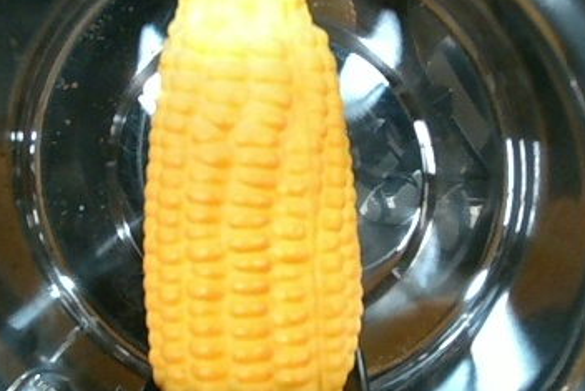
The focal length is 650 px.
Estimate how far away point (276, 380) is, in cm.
12.6
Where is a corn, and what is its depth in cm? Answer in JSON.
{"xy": [251, 210], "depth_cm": 12.3}
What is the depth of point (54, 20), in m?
0.195
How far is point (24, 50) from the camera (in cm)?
19.5
